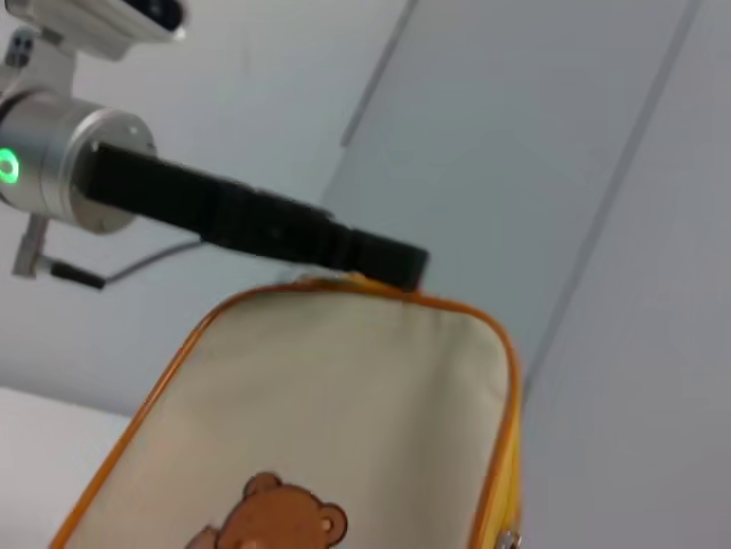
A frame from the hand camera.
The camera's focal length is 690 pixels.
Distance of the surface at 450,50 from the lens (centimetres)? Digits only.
83.2

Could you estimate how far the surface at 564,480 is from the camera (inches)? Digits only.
21.2

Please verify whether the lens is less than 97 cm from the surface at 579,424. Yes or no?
Yes.

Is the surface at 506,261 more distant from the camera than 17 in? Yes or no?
Yes.

